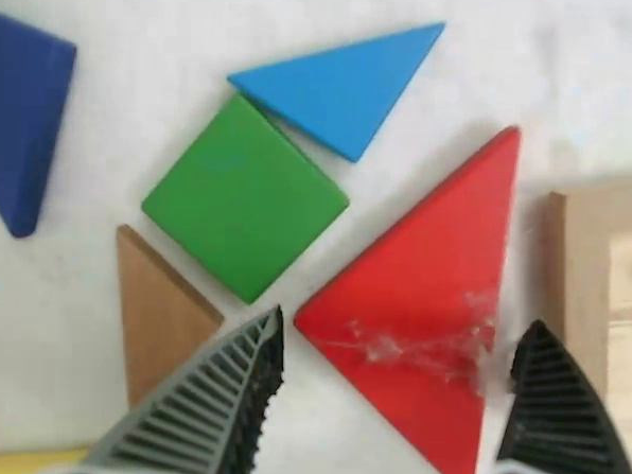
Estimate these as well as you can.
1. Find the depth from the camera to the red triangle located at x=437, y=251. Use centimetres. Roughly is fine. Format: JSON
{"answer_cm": 12}
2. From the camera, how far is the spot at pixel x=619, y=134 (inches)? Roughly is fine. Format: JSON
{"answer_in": 5}
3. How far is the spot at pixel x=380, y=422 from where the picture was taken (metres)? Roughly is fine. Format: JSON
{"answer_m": 0.14}
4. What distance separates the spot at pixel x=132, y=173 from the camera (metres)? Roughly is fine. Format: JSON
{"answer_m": 0.12}
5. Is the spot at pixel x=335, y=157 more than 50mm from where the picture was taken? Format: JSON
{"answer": true}
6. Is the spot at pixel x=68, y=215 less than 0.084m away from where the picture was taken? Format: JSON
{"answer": false}
